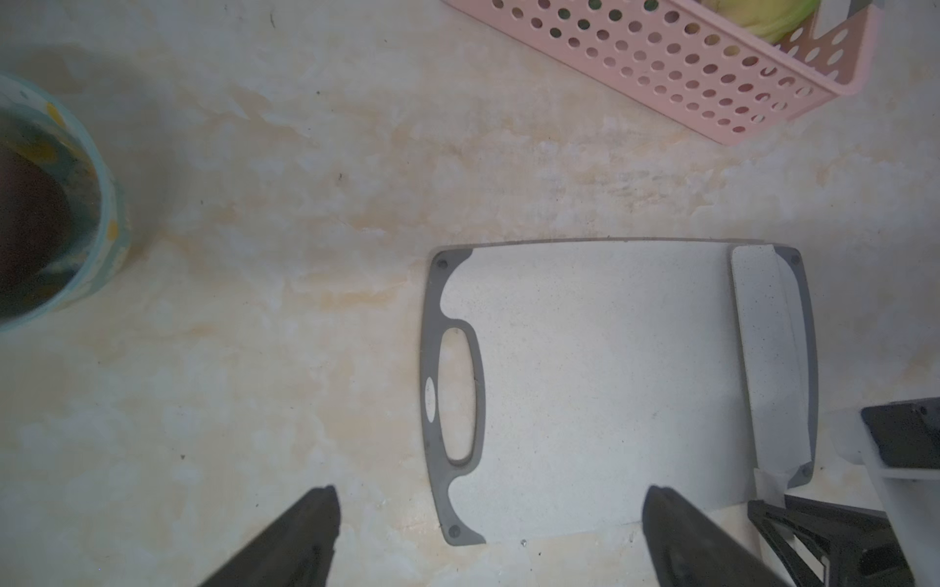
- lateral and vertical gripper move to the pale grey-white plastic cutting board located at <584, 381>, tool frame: 83 mm right, then 76 mm down
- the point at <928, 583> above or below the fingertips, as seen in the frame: below
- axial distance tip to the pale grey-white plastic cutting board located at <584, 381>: 135 mm
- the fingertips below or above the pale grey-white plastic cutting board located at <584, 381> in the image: below
